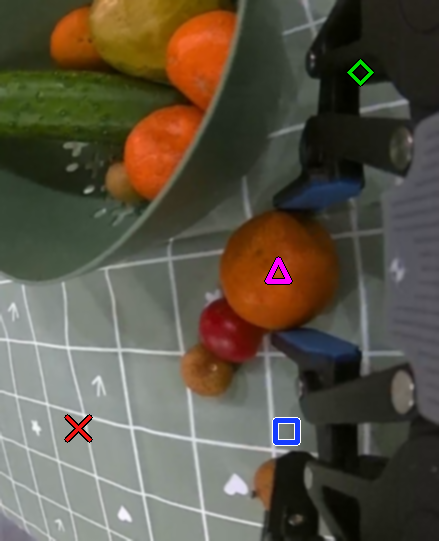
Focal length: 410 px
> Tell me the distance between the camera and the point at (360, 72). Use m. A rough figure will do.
0.08 metres.
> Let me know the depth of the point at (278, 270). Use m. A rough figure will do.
0.13 metres.
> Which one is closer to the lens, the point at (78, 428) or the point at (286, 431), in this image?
The point at (286, 431).
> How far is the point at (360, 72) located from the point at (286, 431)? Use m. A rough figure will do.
0.16 metres.
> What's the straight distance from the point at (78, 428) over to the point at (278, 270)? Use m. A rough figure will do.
0.21 metres.
